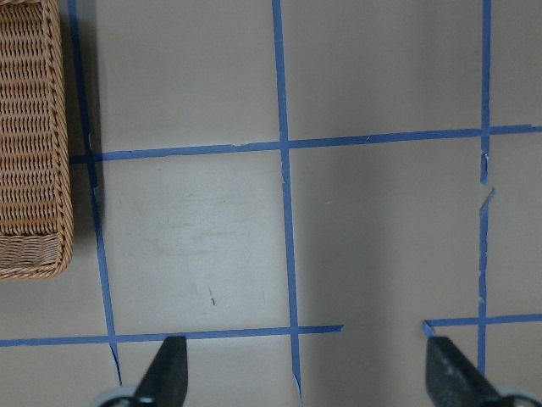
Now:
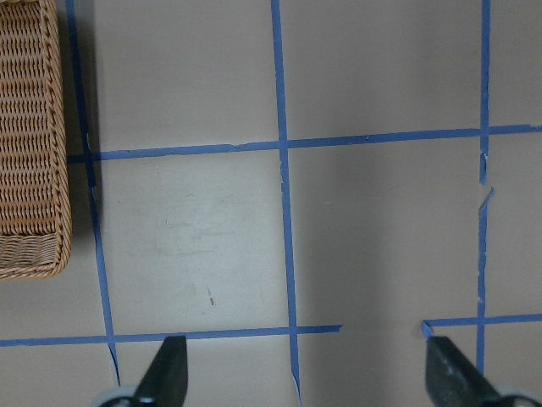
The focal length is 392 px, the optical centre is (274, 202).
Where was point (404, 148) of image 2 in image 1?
[405, 149]
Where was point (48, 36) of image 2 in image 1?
[50, 37]
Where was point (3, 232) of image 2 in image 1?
[5, 232]
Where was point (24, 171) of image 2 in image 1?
[26, 172]
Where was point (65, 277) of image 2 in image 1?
[67, 277]
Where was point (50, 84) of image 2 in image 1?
[52, 85]
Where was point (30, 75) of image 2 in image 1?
[32, 75]
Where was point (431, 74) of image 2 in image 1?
[432, 74]
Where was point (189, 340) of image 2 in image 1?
[189, 340]
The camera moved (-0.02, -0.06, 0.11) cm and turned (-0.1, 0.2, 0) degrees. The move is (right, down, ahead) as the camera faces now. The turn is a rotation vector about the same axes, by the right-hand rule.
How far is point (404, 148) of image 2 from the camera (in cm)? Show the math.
Same point in image 1: (405, 149)
Lens distortion: small
Without the rotation = (405, 149) rotated by (0.1, -0.2, 0) degrees = (404, 148)
Parallax in x = 404 - 404 = 0 px, too small to triangulate
Estimated depth: about 47.2 cm
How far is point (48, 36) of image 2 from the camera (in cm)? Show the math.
Same point in image 1: (50, 37)
Lens distortion: small
Without the rotation = (50, 37) rotated by (0.1, -0.2, 0) degrees = (48, 36)
Parallax in x = 48 - 48 = 0 px, too small to triangulate
Estimated depth: about 41.7 cm
